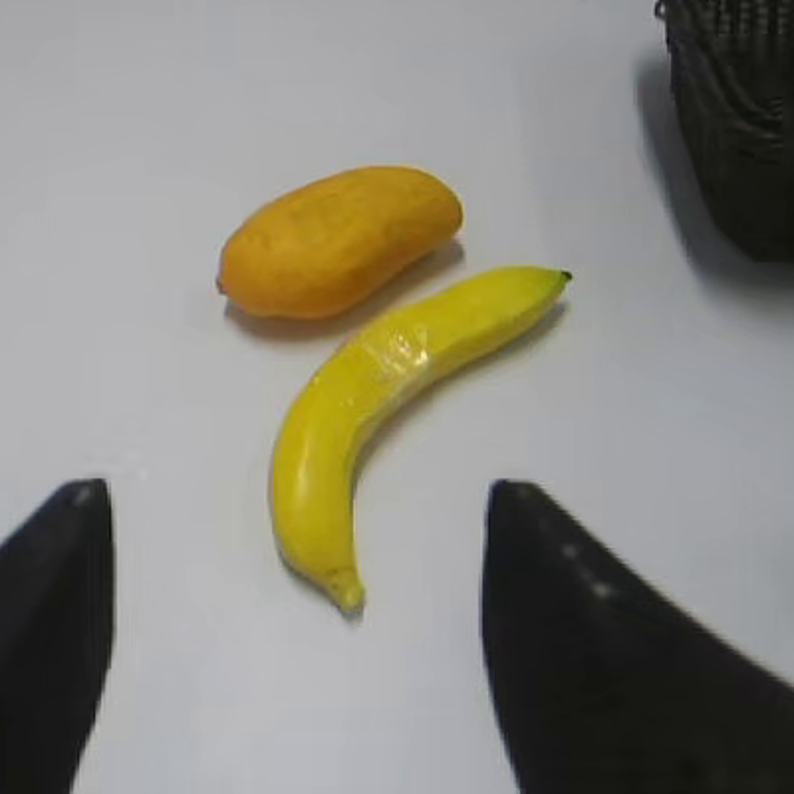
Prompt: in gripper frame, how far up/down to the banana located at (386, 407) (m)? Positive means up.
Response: -0.110

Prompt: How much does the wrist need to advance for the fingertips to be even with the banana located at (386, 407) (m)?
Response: 0.253

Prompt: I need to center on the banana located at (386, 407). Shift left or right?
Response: right

